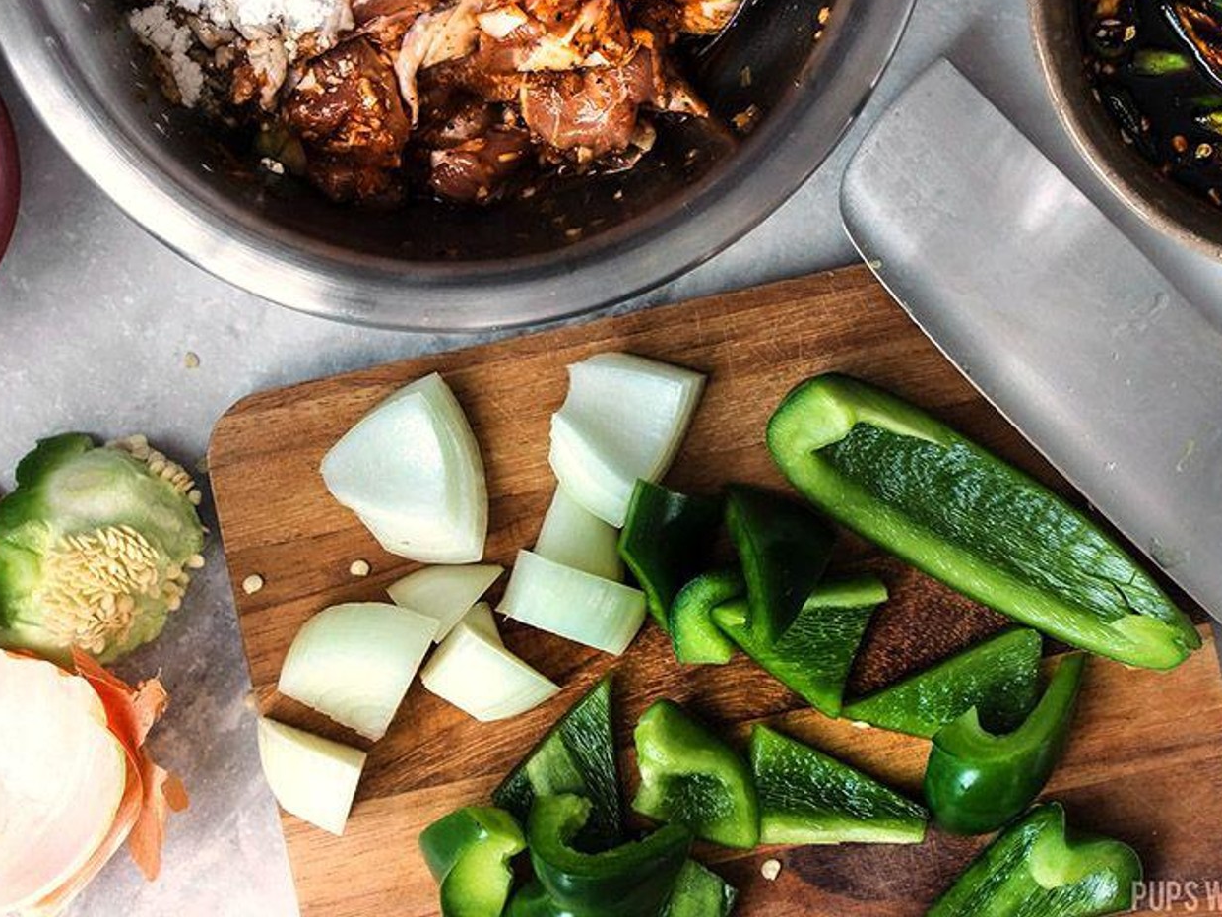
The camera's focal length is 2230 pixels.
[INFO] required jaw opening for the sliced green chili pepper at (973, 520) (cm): 3.3
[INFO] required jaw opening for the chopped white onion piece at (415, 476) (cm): 3.7
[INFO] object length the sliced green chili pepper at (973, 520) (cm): 12.2
